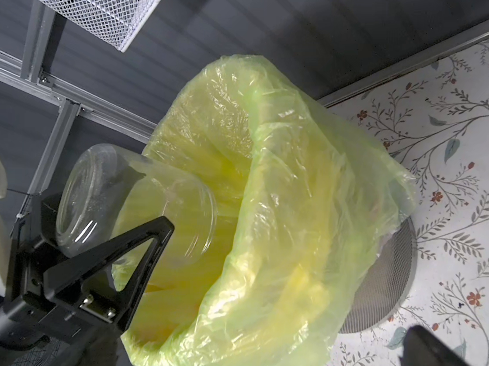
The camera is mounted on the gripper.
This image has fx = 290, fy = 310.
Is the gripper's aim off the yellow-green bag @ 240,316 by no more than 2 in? no
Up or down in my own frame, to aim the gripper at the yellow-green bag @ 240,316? down
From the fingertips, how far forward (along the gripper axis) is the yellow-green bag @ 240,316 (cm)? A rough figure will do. 6 cm
